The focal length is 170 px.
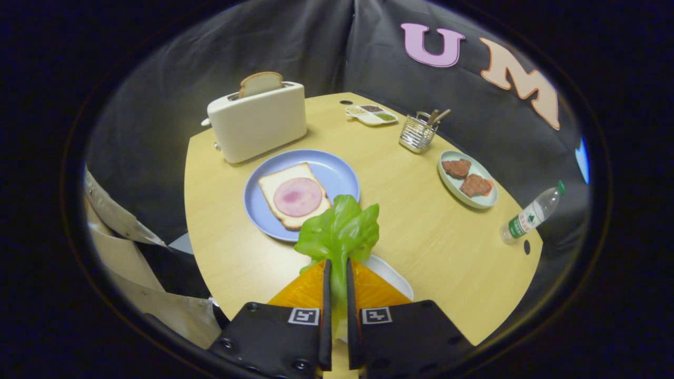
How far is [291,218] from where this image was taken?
25.5 centimetres

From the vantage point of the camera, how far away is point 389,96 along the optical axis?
661 millimetres

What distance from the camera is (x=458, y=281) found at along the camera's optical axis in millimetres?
218

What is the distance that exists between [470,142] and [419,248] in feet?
1.746

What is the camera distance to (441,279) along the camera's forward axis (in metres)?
0.225

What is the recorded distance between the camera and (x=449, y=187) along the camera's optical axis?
1.109 ft

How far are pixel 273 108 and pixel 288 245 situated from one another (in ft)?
0.999

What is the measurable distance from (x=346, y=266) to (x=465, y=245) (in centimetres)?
28.3

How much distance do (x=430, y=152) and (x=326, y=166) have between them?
0.320 meters

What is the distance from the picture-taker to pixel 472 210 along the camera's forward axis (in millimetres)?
322

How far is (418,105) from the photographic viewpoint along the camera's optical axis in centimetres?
58.1

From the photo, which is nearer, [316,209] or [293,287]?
[293,287]

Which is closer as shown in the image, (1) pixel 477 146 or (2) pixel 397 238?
(2) pixel 397 238

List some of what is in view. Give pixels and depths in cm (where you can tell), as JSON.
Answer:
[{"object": "yellow table", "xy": [422, 226], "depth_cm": 29.1}, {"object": "leafy greens", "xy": [339, 231], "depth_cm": 15.6}, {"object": "bread slice", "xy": [260, 83], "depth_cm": 24.4}, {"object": "blue plate", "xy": [337, 171], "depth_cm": 33.5}, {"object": "white tray", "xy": [393, 273]}, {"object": "cream toaster", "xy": [258, 124], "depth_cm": 30.0}]

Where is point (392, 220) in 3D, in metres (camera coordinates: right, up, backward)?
(0.091, -0.050, -0.295)

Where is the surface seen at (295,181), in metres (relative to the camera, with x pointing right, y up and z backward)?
(-0.081, 0.029, -0.295)

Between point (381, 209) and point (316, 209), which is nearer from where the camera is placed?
point (316, 209)

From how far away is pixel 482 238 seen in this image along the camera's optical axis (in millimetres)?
275
